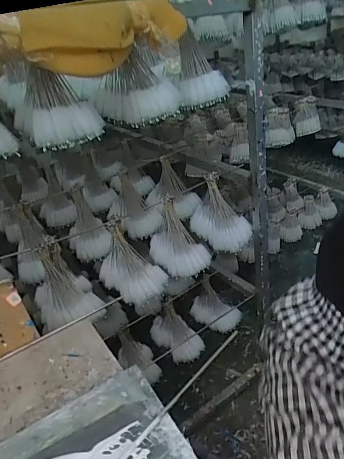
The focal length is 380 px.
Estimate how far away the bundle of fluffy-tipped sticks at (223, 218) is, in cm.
106.4
